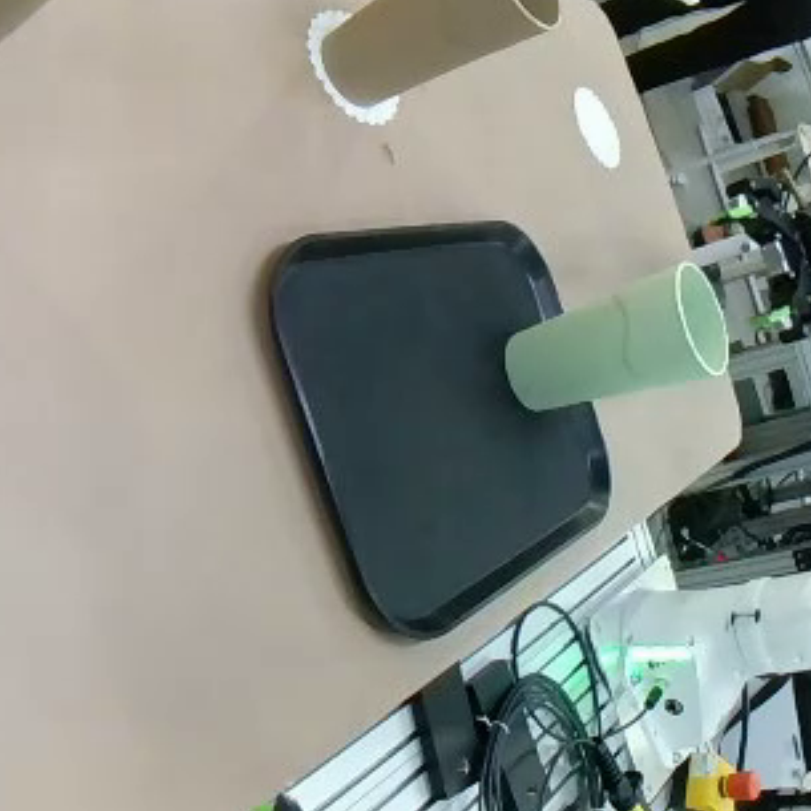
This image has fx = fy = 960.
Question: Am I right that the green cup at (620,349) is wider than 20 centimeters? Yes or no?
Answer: No.

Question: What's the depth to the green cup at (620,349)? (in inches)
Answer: It's 27.4 inches away.

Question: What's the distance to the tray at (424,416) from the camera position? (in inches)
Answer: 25.8 inches or so.

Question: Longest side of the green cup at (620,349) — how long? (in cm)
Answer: Maybe 17.3 centimeters.

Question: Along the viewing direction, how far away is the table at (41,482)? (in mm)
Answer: It's roughly 409 millimeters from the lens.

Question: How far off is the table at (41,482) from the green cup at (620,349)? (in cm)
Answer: About 42.8 centimeters, straight-line.

